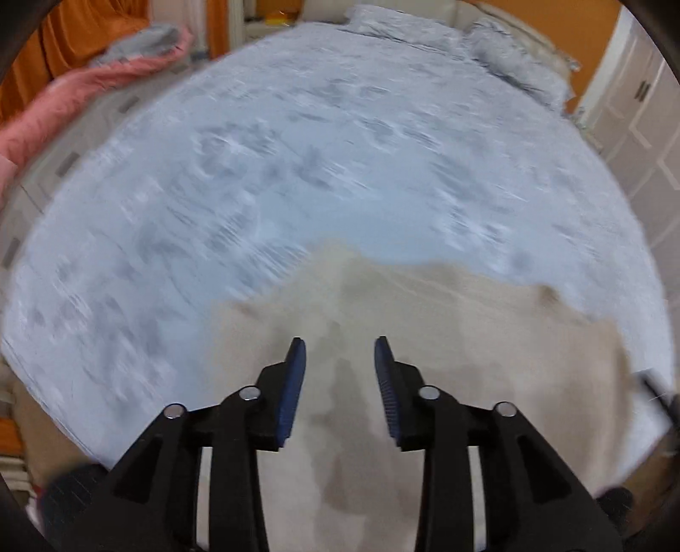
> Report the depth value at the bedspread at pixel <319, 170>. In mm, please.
Its depth is about 296 millimetres.
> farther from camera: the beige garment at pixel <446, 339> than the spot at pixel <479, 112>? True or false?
False.
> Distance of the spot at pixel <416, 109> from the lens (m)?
0.427 metres.
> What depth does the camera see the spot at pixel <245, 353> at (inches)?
Around 7.6 inches.
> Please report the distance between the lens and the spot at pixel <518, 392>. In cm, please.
About 19.6 centimetres from the camera.
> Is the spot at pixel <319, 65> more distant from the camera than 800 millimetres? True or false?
False.
